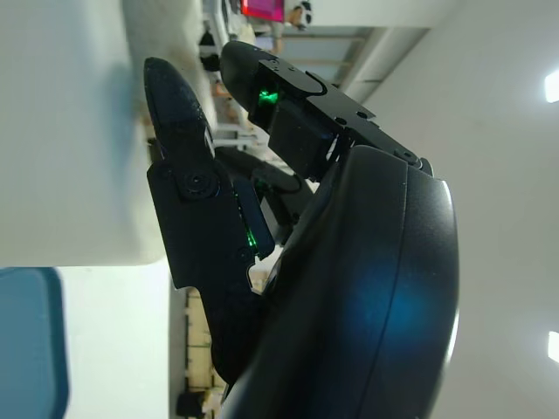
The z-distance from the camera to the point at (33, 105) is 8.4 cm.
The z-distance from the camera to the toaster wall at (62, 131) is 8.9 cm.
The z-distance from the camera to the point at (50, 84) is 8.3 cm.
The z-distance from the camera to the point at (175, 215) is 7.2 cm.
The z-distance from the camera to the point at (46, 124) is 8.7 cm.
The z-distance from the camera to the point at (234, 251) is 7.2 cm.
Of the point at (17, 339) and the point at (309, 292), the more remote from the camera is the point at (17, 339).
